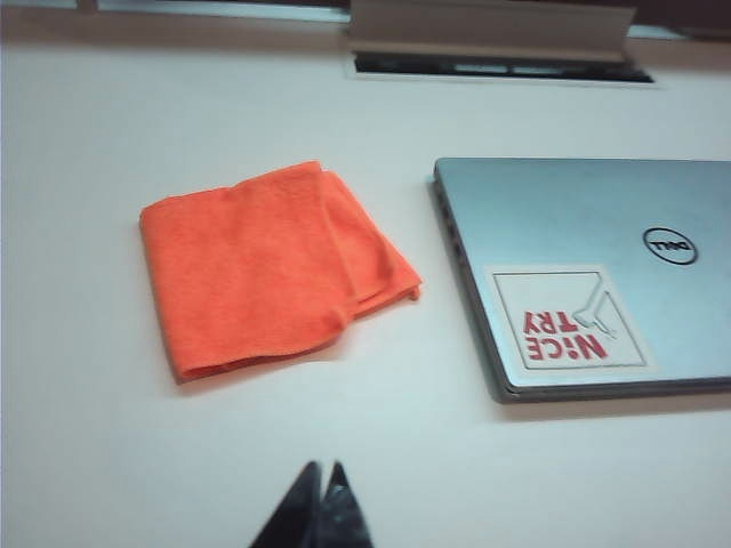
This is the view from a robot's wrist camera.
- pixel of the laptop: 583,267
